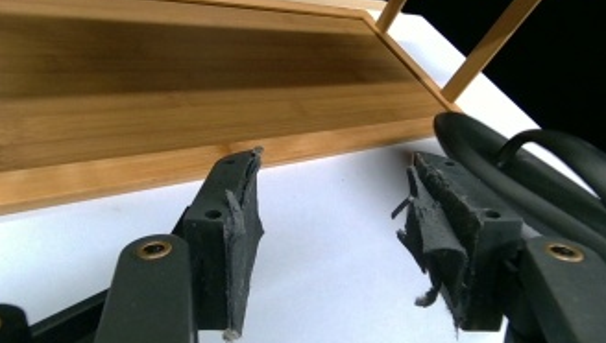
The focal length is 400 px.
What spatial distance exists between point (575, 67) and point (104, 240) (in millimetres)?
1304

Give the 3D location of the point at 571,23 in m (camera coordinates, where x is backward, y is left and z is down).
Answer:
(-1.110, -0.752, -0.417)

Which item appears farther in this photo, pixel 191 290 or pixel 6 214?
pixel 6 214

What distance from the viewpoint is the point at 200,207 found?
0.261ft

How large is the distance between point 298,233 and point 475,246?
0.652ft

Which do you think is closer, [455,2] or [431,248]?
[431,248]

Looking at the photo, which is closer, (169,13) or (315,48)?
(169,13)

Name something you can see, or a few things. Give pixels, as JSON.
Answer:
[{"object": "table flip-flop", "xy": [575, 183]}]

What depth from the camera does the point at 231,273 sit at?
3.09 inches

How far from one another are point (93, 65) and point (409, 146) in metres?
0.280

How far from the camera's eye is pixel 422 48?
57.5cm

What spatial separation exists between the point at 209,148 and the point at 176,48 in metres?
0.119

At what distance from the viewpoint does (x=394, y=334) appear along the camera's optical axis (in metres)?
0.248

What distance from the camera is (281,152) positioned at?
301 mm

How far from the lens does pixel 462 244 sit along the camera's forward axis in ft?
0.261

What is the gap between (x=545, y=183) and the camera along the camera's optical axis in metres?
0.322

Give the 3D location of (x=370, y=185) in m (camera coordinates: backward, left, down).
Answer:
(-0.330, -0.055, 0.011)

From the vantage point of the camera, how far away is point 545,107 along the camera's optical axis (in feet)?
3.932
